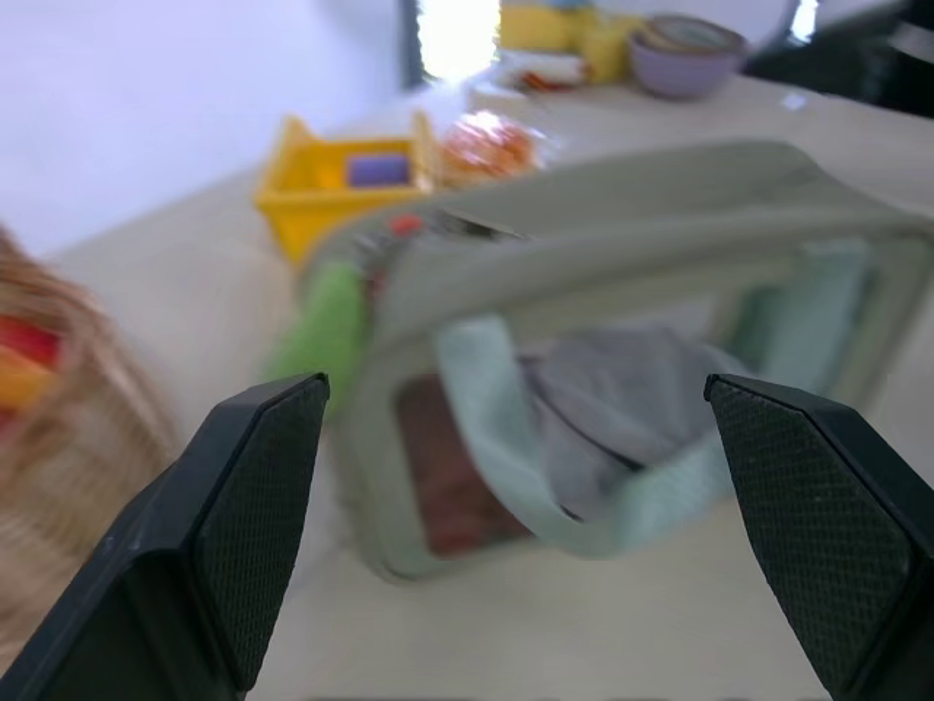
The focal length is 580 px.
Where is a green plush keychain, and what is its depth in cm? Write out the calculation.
Pixel: (326, 342)
Edge pixels: (299, 318), (362, 352)
Size in pixels = sqrt((362 - 299)**2 + (352 - 318)**2) = 72 px
True size ~ 2.3 cm
Distance from the camera = focal length * true size / size in pixels = 580 * 2.3 / 72 = 18.5 cm
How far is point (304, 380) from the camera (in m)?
0.096
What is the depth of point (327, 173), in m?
0.524
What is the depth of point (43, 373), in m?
0.272
